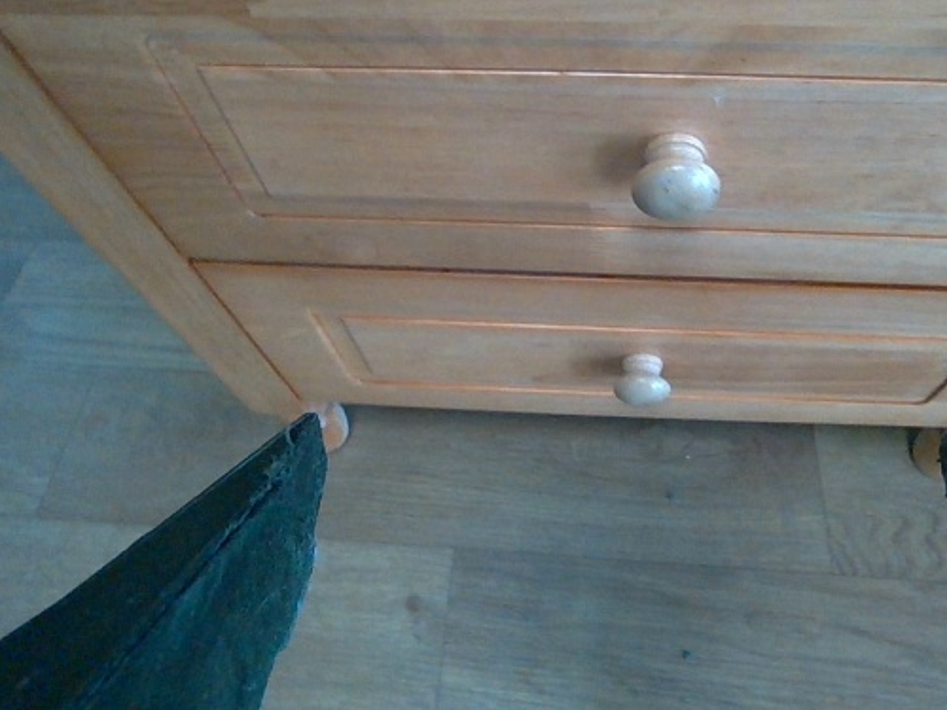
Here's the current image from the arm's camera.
[request] the round knob near column 677, row 188 how wide
[reply] about 2.2 cm
[request] What depth would a depth sensor at the camera report for the round knob near column 677, row 188?
[reply] about 20.9 cm
